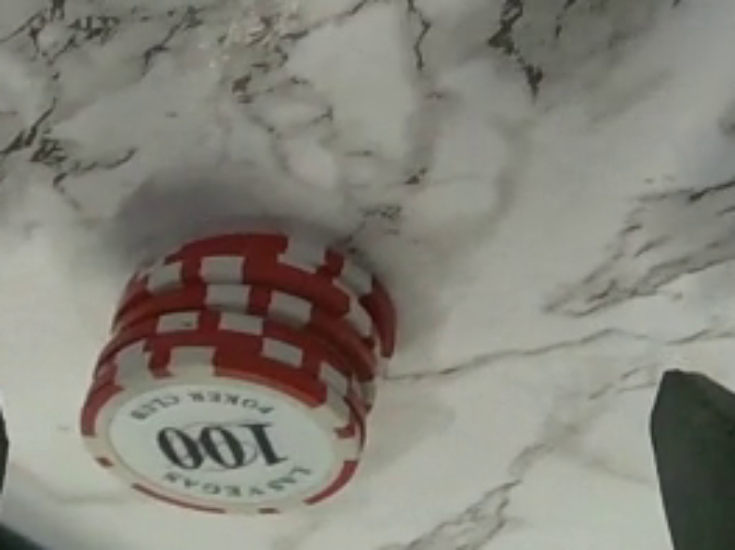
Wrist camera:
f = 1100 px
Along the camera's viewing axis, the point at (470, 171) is 14.5 cm out.
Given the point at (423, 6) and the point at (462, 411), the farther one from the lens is the point at (462, 411).
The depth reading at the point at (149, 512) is 22.4 cm.
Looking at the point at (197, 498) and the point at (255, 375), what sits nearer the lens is the point at (255, 375).
